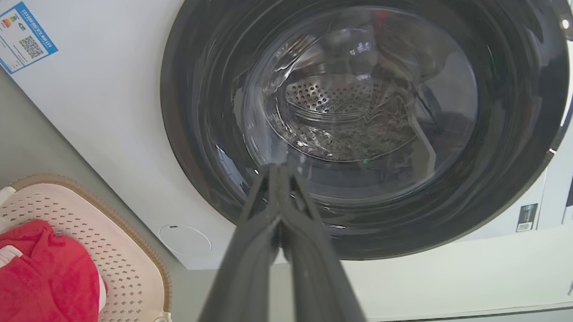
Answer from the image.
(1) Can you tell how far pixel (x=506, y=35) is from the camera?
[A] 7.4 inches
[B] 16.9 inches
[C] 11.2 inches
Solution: C
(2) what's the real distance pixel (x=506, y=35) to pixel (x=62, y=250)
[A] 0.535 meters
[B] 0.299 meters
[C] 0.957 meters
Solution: A
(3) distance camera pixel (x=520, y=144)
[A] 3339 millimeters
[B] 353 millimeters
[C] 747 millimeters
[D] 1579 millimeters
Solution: B
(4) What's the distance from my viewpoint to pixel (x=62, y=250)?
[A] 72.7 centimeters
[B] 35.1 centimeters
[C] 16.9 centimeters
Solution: B
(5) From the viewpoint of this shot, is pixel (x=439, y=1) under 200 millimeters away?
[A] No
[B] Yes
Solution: A
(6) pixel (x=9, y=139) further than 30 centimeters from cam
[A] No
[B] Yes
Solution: B
